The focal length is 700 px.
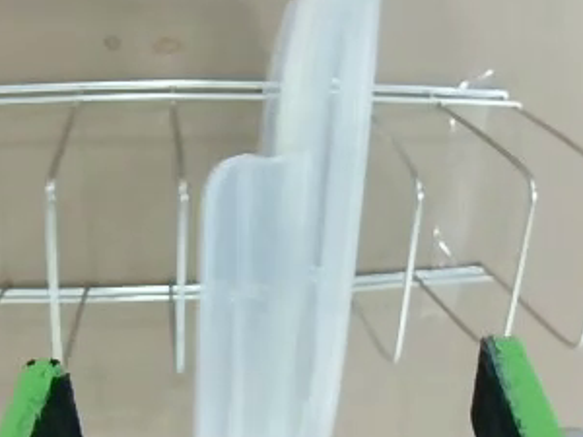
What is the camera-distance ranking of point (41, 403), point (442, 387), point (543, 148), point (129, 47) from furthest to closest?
point (442, 387)
point (543, 148)
point (129, 47)
point (41, 403)

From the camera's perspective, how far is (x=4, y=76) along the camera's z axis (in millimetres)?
270

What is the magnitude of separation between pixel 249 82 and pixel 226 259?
16.9 centimetres

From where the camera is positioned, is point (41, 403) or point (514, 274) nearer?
point (41, 403)

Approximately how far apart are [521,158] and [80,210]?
0.204 meters

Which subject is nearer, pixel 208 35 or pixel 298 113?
pixel 298 113

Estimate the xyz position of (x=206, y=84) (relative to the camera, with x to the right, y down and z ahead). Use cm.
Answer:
(-3.5, -5.5, 28.6)

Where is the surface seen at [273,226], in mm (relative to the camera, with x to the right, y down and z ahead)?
(-3, 1, 134)

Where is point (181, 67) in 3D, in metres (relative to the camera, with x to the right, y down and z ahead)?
(-0.045, -0.062, 0.282)

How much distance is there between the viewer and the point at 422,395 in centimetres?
36.3

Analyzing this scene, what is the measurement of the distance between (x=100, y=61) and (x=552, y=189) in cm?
22.0

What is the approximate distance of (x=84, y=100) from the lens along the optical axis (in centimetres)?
27.5

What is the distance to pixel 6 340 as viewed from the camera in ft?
1.016

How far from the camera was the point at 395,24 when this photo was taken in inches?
11.44

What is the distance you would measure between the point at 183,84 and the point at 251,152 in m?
0.041

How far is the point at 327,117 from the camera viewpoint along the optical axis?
5.40 inches

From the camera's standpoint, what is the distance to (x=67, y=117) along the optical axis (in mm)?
280

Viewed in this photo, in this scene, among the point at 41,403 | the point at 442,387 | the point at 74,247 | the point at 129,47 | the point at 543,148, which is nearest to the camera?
the point at 41,403

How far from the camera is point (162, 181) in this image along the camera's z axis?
298mm

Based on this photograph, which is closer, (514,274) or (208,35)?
(208,35)

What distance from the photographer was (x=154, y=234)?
0.305 metres

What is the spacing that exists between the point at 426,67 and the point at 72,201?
164 millimetres
